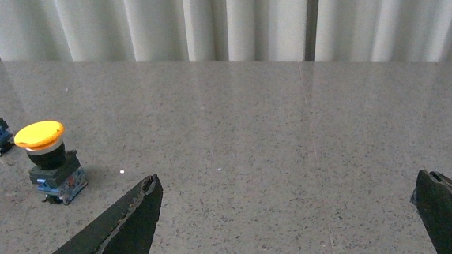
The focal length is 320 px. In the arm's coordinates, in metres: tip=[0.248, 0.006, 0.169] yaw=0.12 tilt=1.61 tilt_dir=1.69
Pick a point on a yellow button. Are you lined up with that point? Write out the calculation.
Yellow button: pixel (50, 161)
Going straight down, the gripper lands: below the image
Gap right in the image ≈ -0.198 m
Gap up in the image ≈ 0.154 m
Image right, in the arm's axes = (cos(yaw), sin(yaw)) = (cos(0.12), sin(0.12)) = (0.993, 0.120)
Image up, in the arm's axes = (-sin(yaw), cos(yaw)) = (-0.120, 0.993)
Move = gap right × image right + gap up × image up = -0.198 × (0.993, 0.120) + 0.154 × (-0.120, 0.993) = (-0.215, 0.129) m
Target = tip + move = (0.248, 0.006) + (-0.215, 0.129) = (0.033, 0.135) m
Length of the move = √((-0.215)² + 0.129²) = 0.251 m
Lined up (within 0.02 m)? 0.251 ≥ 0.02, so no
